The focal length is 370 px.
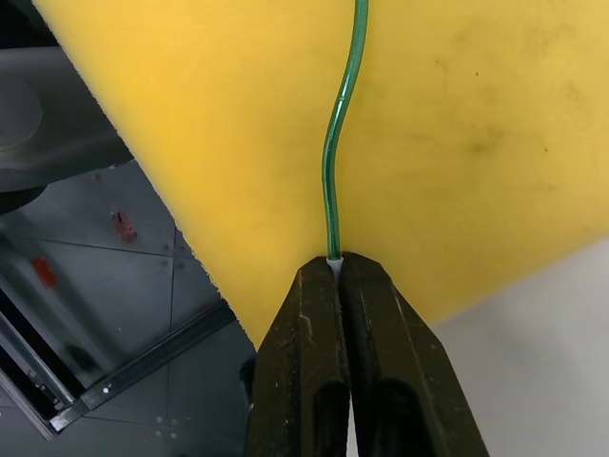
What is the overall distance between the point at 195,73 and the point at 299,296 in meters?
0.06

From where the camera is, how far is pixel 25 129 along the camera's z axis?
0.24 metres

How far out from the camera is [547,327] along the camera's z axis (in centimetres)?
10.4

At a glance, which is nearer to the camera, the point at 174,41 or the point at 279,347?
the point at 279,347

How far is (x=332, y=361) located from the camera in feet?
0.20

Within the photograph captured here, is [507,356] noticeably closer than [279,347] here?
No

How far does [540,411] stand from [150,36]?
0.498 feet

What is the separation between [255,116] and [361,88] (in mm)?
27

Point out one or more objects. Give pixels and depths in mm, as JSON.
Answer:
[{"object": "green candle", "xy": [329, 164], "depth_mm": 92}]

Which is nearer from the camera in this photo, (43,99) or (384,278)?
(384,278)

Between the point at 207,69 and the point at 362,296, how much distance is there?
6.6cm

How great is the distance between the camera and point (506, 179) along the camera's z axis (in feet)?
0.31

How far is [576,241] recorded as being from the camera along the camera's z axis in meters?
0.10

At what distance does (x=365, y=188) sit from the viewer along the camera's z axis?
9.4 centimetres

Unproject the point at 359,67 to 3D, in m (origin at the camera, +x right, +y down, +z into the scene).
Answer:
(0.013, -0.039, 0.090)

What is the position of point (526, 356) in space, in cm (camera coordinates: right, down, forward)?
(6.3, 3.6, 10.8)

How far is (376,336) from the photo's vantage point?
66mm

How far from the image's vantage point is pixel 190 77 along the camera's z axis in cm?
9.2
